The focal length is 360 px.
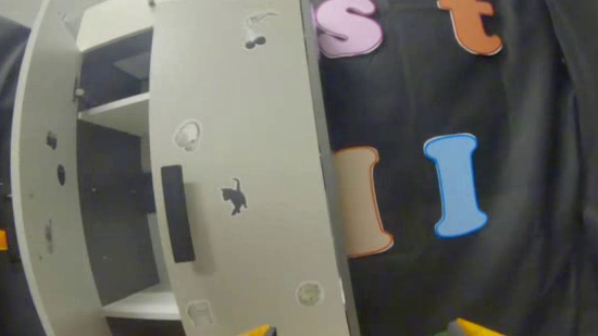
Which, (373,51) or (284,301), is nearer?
(284,301)

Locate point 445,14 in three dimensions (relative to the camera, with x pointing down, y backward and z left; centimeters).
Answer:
(-53.9, -89.6, -42.2)

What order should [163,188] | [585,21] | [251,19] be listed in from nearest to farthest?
[163,188], [251,19], [585,21]

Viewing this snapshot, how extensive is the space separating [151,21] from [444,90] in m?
0.753

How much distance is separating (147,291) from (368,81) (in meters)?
0.824

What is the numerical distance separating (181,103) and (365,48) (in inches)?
23.31

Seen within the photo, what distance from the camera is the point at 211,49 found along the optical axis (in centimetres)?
51.7

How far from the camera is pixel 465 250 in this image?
83.2 cm

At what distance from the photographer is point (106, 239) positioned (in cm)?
65.7

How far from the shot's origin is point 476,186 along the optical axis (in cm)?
84.2

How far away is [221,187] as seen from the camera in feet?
1.631

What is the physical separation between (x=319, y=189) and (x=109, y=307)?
510 mm

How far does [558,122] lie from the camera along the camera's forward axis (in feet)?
2.710

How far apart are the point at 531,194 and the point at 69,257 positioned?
3.645ft

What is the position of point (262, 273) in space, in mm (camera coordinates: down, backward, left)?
(173, -487, 57)

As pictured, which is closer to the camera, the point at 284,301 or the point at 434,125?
the point at 284,301

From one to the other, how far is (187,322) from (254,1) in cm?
59.7

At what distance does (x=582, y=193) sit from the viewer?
2.599 feet

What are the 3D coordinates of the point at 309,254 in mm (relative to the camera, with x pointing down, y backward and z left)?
(145, -497, -13)

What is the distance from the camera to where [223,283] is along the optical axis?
1.570 feet

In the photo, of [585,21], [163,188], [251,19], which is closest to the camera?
[163,188]

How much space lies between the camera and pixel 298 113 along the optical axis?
1.728 feet
